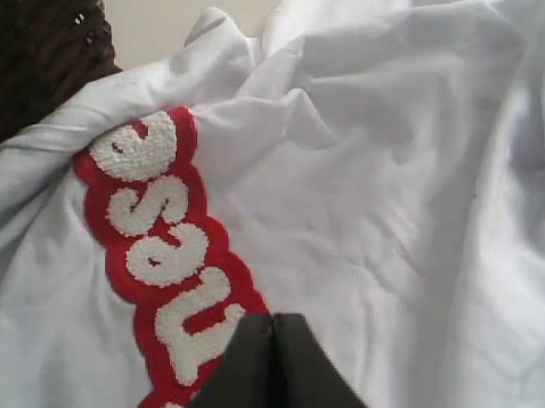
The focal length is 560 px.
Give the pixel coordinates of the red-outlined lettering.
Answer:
(149, 244)

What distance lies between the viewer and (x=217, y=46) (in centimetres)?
31.8

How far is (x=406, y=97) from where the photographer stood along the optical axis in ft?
1.078

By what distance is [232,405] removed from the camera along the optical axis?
8.1 centimetres

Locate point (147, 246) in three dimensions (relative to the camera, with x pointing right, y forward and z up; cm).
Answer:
(-6.2, 27.6, -2.1)

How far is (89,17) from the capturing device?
1.040 ft

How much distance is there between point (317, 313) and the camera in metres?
0.273

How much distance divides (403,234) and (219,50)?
14.4cm

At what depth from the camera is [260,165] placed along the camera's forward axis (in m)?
0.309

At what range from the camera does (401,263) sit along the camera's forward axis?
11.38 inches

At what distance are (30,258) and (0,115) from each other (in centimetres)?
8.8

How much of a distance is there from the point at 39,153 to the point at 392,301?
186 mm

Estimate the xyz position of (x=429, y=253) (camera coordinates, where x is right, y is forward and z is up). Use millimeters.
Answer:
(81, 291, -26)

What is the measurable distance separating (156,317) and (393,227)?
0.425 feet

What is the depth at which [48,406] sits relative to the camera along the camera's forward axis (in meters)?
0.244
